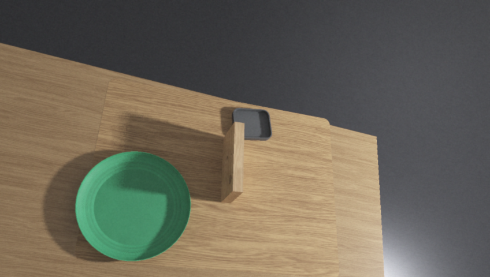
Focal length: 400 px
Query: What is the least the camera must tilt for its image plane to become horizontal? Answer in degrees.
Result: 30 deg
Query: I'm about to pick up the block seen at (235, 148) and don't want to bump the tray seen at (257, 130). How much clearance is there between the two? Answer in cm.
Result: 0.9 centimetres
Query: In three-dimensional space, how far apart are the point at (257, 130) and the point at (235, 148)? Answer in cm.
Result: 16.6 centimetres
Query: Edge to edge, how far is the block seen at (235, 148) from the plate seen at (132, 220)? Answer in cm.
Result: 7.8 centimetres
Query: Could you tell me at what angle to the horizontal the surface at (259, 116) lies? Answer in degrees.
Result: 0 deg
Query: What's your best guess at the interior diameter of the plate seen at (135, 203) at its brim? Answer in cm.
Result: 24.2 centimetres
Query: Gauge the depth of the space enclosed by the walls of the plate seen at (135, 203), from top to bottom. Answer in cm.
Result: 2.1 centimetres
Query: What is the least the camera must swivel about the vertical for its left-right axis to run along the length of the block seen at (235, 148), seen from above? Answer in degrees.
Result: 89 deg
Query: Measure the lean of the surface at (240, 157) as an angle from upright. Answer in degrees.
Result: 90 deg
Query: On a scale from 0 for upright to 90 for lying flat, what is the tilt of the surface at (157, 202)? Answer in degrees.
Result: 90 deg
